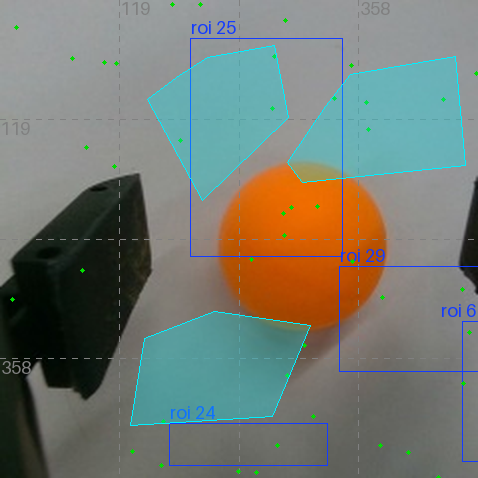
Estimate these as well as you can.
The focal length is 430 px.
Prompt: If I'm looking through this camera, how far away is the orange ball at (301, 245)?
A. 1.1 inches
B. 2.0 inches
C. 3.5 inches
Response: C

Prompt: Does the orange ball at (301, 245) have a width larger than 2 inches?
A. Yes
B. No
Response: B

